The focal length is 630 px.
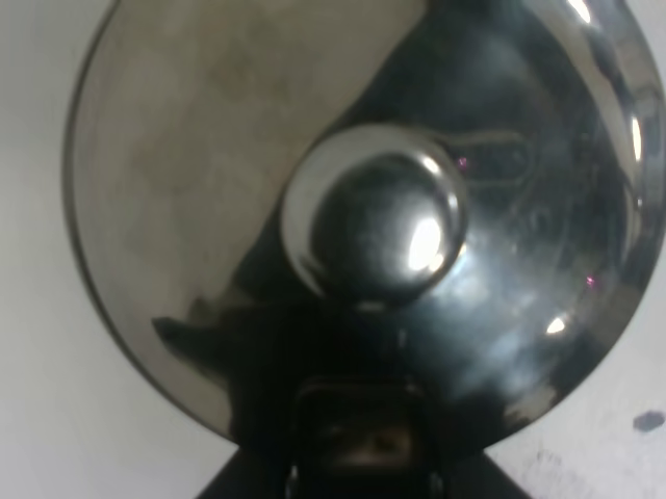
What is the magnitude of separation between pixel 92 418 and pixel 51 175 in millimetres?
94

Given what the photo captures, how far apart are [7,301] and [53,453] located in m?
0.062

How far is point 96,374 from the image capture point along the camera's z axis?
245 millimetres

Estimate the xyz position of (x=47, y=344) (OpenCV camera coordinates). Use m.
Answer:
(-0.112, 0.035, 0.245)

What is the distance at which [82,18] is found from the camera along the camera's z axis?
22.8 centimetres

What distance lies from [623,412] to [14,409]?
230 millimetres

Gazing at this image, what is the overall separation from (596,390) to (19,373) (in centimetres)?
21.7

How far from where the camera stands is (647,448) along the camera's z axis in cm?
22.9

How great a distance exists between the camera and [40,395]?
0.813 feet

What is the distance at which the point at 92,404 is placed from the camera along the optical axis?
0.246 metres

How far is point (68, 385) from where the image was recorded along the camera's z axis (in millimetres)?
246

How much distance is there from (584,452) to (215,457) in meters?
0.137

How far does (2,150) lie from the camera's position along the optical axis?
0.776 feet

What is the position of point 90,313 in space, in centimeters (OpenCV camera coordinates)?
(-9.5, 2.3, 24.2)

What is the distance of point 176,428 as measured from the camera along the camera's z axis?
0.799ft

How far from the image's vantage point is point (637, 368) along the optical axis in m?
0.225

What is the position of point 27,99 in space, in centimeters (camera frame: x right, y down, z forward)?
(-11.4, -5.7, 23.3)
